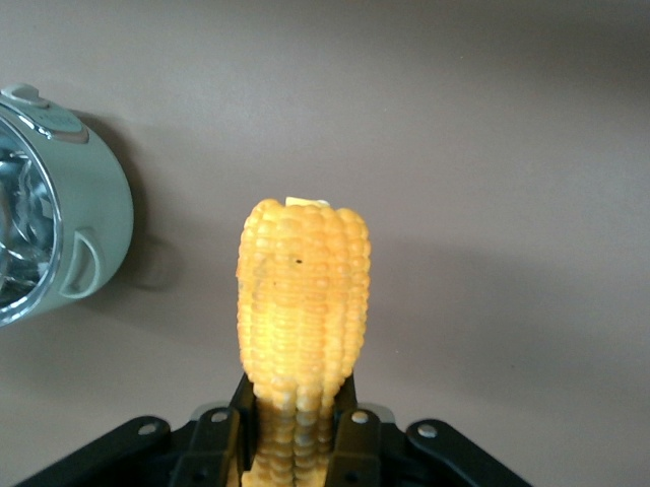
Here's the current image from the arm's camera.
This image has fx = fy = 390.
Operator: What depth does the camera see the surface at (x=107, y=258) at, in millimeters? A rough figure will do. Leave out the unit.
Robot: 439
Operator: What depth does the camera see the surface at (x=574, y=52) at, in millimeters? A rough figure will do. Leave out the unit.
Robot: 412
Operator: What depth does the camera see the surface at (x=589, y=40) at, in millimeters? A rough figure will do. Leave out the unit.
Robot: 409
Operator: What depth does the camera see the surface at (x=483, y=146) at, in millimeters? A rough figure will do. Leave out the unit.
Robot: 439
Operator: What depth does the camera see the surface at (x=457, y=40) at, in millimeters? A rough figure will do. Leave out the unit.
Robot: 423
